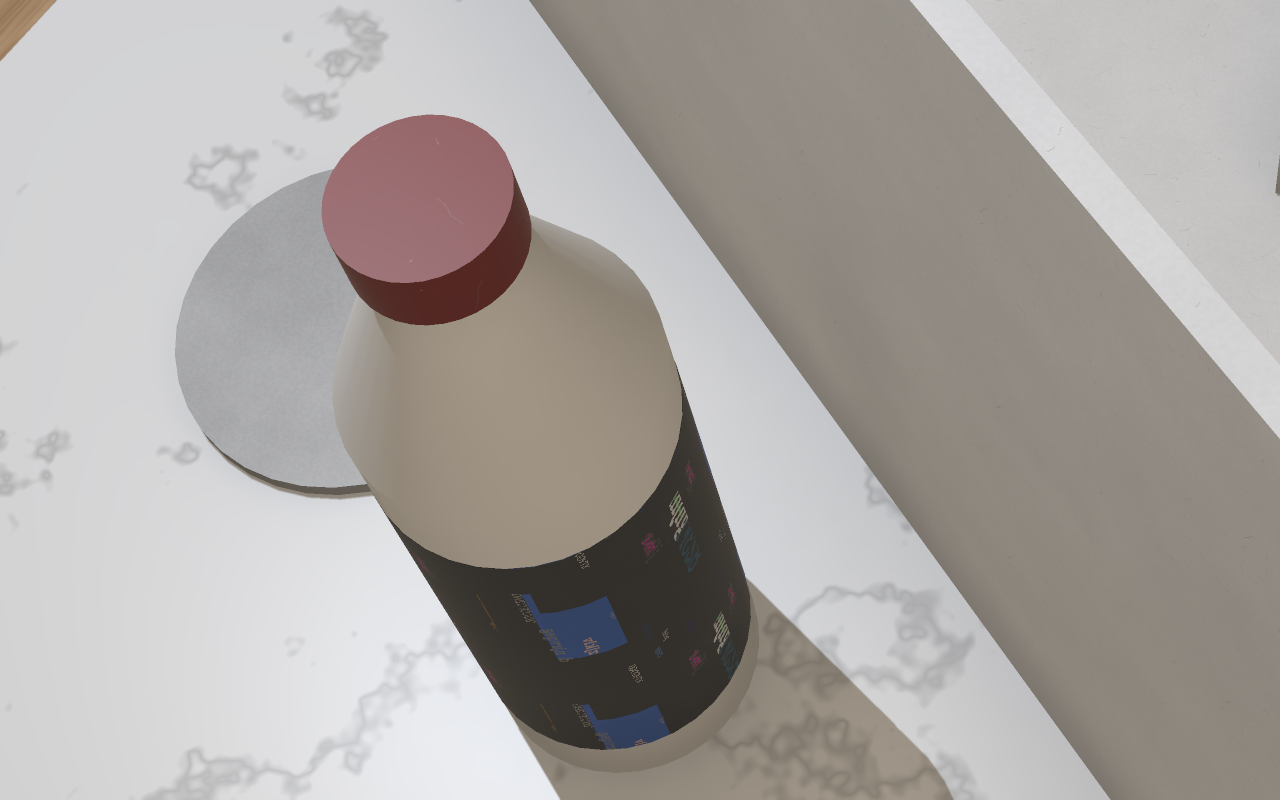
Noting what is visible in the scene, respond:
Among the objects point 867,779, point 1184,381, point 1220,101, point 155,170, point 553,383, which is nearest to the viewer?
point 1184,381

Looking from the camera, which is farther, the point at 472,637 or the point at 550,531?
the point at 472,637

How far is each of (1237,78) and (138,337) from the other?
26.9cm

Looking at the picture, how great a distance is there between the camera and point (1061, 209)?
311mm

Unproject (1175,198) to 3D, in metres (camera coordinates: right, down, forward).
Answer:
(0.122, -0.046, 0.549)

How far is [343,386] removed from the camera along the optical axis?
40.5 centimetres

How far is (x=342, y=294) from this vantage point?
574 mm

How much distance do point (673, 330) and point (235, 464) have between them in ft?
0.351

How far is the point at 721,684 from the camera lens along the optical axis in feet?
1.630

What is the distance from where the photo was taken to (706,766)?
20.02 inches

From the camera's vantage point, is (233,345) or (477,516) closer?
(477,516)

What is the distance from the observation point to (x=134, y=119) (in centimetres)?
61.4

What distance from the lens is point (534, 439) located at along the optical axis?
1.279ft

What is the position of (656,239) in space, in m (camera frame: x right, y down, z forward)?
(0.004, -0.038, 0.571)

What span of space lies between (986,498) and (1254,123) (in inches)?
6.25

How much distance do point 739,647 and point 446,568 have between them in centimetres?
9.5

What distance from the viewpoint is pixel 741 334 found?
1.821 feet

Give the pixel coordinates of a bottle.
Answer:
[535,451]
